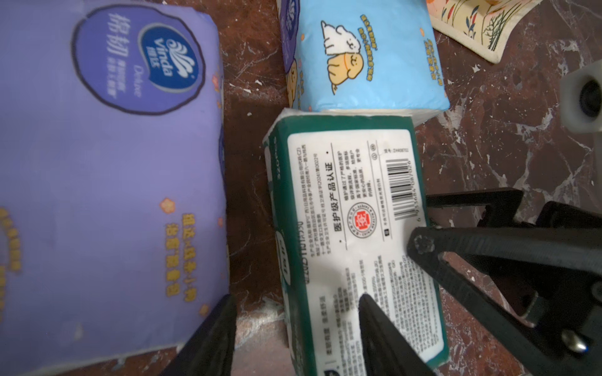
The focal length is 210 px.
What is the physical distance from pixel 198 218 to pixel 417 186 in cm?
11.7

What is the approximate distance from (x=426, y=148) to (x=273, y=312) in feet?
0.642

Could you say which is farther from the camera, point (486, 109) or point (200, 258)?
point (486, 109)

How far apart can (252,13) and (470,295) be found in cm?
22.4

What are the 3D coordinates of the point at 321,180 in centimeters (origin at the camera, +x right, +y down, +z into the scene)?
(1.1, -0.3, 10.4)

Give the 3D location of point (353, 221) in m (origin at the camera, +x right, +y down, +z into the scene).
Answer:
(0.027, 0.017, 0.107)

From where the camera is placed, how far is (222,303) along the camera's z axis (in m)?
0.086

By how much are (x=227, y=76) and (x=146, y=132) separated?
3.67 inches

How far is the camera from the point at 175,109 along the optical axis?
8.6 cm

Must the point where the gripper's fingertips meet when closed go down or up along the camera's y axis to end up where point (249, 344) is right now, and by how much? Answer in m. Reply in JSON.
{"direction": "down", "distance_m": 0.048}

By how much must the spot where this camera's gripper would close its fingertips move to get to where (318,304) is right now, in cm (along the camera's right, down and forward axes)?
(0.8, 0.0, 0.2)

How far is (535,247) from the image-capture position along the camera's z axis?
8.5 cm

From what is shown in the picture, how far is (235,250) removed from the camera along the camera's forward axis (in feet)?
0.476

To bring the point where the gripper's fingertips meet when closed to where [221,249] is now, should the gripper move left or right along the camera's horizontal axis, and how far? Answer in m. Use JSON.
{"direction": "left", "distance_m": 0.033}

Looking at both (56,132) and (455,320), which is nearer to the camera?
(56,132)

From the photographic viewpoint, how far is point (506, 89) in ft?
0.846

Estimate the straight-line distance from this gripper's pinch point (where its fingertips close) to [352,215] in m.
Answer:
0.047

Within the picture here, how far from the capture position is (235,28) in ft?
0.533

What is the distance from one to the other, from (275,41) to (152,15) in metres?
0.103

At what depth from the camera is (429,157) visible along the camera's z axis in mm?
208

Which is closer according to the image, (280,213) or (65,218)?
(65,218)

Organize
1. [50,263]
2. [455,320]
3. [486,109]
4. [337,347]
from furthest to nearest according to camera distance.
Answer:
[486,109] → [455,320] → [337,347] → [50,263]

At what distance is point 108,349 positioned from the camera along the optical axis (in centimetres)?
7.3

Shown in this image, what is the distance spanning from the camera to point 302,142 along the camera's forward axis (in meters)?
0.104

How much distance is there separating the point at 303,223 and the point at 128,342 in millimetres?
76

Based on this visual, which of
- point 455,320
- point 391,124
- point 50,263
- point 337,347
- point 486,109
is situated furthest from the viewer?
point 486,109

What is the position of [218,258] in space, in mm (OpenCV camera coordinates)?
(-34, 28, 89)
